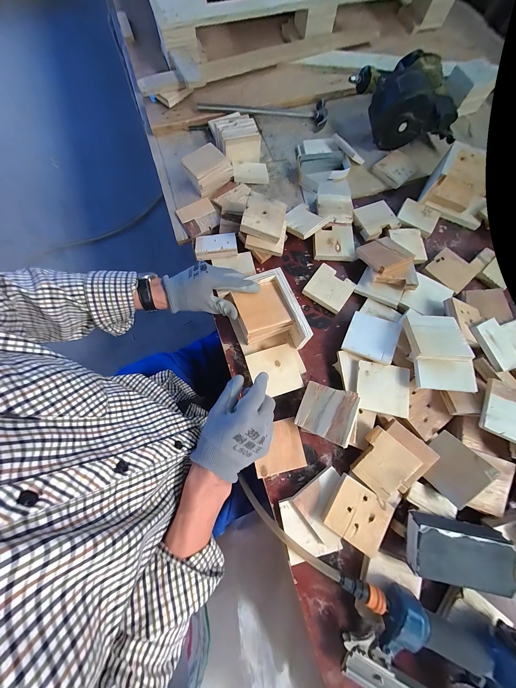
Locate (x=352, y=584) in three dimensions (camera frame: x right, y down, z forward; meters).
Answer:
(0.140, 0.358, 0.331)

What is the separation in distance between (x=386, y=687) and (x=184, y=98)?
124.1 centimetres

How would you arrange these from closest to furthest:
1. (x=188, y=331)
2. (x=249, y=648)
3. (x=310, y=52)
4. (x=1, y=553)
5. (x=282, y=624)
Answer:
1. (x=1, y=553)
2. (x=249, y=648)
3. (x=282, y=624)
4. (x=310, y=52)
5. (x=188, y=331)

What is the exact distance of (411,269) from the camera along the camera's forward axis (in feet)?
1.528

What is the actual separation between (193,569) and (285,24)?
4.283ft

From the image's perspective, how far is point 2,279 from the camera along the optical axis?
0.909 feet

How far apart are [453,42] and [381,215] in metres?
0.827

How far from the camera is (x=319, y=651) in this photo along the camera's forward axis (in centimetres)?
34.5

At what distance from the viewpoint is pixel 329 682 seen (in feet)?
1.091

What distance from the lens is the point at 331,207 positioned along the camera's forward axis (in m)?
0.537

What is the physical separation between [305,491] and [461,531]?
23.2 centimetres

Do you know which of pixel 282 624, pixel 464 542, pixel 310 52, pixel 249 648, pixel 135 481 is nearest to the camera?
pixel 135 481

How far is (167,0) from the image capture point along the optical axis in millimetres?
618

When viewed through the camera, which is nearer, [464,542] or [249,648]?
[464,542]

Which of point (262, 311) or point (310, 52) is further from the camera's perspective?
point (310, 52)

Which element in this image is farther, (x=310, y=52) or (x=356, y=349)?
(x=310, y=52)

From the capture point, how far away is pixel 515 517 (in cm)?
35.8

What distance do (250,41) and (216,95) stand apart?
0.626ft

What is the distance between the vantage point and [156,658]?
0.226 m

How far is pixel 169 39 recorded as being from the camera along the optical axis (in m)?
0.563

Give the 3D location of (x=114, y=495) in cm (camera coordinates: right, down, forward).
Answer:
(-14.2, 14.9, 21.9)

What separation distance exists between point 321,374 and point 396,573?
332 millimetres

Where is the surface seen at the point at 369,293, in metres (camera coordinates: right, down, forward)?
(0.242, -0.110, 0.481)
